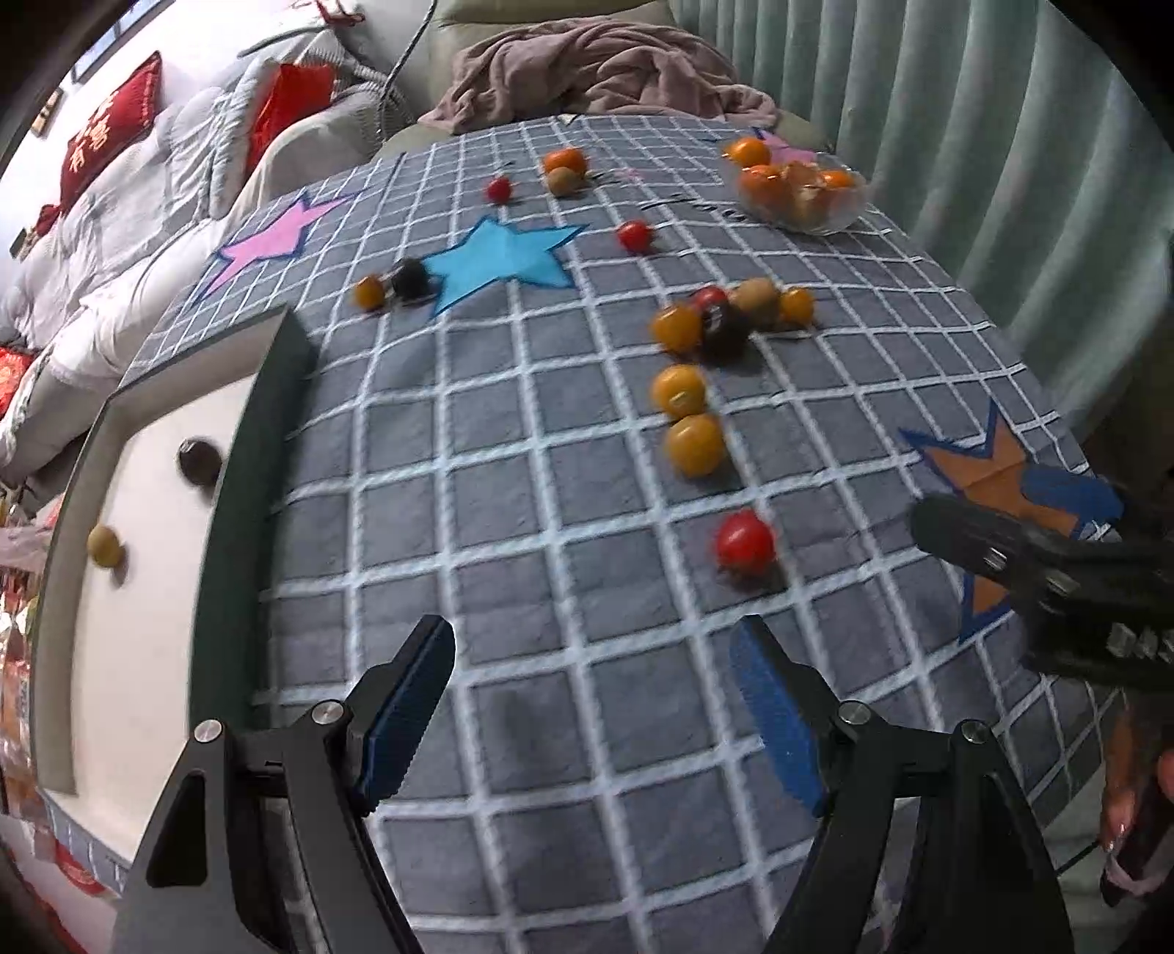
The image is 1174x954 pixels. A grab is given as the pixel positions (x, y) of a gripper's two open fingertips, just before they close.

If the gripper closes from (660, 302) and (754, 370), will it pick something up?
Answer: Yes

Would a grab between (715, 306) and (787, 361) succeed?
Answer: No

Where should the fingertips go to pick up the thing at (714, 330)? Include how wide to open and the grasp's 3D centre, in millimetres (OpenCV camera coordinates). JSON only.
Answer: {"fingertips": [[716, 279], [722, 387]], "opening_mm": 89, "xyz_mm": [63, -88, 206]}

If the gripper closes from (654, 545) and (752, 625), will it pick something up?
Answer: No

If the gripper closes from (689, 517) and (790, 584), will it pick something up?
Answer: Yes

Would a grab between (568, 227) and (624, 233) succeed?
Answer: No

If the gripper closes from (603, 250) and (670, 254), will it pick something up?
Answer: No

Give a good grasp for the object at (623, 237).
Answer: [[605, 242], [666, 249]]

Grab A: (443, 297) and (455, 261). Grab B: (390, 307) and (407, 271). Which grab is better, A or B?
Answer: B

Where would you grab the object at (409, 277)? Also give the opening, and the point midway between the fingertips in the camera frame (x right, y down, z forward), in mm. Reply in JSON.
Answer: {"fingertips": [[338, 310], [451, 270]], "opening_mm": 77, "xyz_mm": [-122, -130, 236]}

